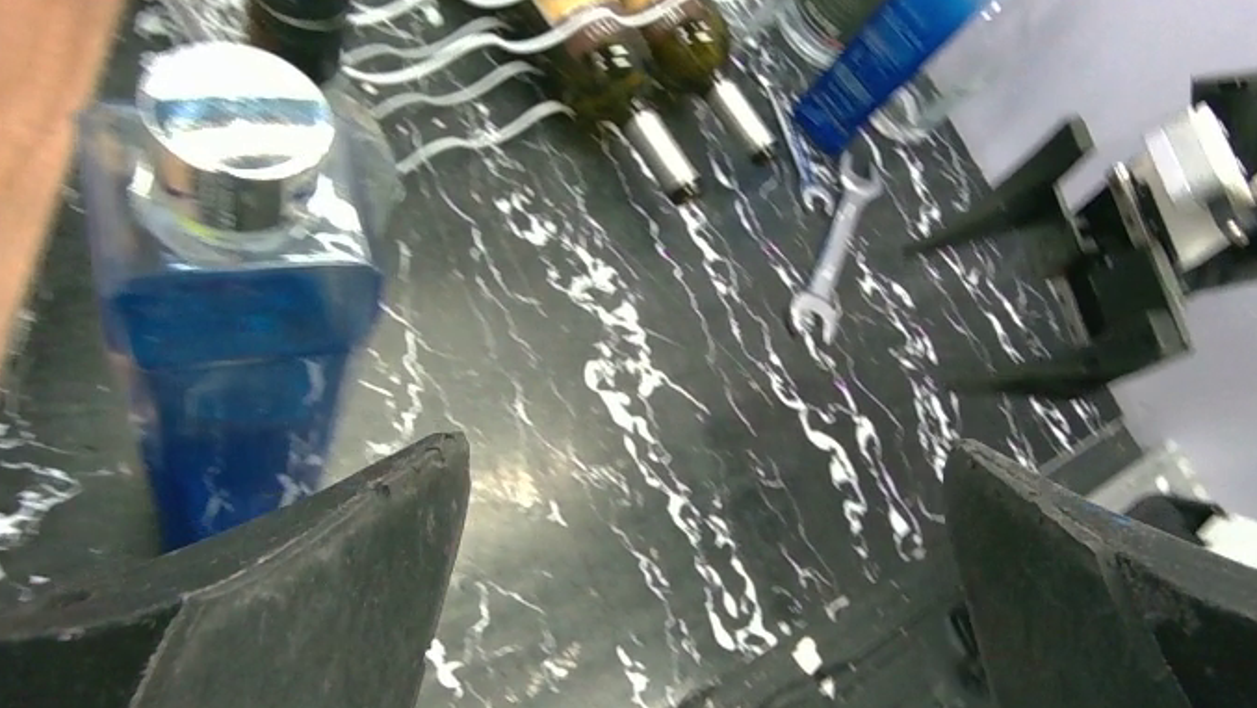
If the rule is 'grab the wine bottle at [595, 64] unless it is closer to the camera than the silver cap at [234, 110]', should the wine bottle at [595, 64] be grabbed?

yes

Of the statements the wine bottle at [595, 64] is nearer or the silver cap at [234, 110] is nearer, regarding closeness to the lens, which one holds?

the silver cap is nearer

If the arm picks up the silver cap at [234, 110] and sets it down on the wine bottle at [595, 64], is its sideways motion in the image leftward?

no

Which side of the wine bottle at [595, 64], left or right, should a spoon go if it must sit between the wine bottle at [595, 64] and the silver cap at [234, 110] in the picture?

left

